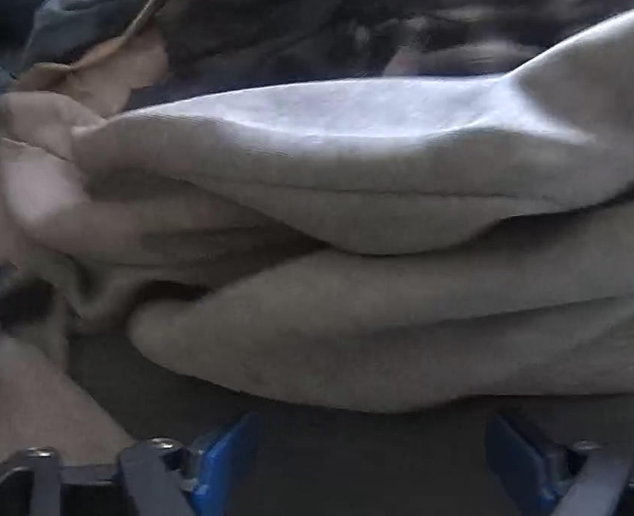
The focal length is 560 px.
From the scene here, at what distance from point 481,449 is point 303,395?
56mm

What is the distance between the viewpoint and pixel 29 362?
210mm

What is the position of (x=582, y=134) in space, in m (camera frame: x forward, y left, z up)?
(0.116, -0.060, 0.029)

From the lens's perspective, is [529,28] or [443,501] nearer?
[443,501]

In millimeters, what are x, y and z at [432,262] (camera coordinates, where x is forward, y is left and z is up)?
(141, -29, -1)

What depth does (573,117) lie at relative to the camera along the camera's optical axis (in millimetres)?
120

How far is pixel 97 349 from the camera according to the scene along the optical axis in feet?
0.72

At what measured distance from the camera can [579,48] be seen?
0.12m

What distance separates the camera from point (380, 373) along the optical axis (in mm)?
159

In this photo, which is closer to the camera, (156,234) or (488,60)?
(156,234)

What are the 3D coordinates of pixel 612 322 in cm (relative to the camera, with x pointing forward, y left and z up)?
(14.5, -8.5, -1.8)

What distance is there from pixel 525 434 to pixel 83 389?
169mm

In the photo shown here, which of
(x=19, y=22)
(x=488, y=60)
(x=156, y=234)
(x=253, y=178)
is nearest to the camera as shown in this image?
(x=253, y=178)

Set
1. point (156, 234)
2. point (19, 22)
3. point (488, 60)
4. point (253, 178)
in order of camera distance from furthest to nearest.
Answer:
point (19, 22) → point (488, 60) → point (156, 234) → point (253, 178)

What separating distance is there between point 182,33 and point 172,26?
0.01 metres

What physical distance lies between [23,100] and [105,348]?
0.24 m

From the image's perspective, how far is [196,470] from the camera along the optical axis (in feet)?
0.30

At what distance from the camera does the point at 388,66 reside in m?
0.32

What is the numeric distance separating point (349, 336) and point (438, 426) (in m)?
0.04

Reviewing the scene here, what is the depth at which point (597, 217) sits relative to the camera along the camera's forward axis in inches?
5.20

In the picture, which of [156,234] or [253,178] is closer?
[253,178]

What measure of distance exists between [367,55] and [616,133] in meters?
0.25

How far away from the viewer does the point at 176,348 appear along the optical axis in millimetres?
165
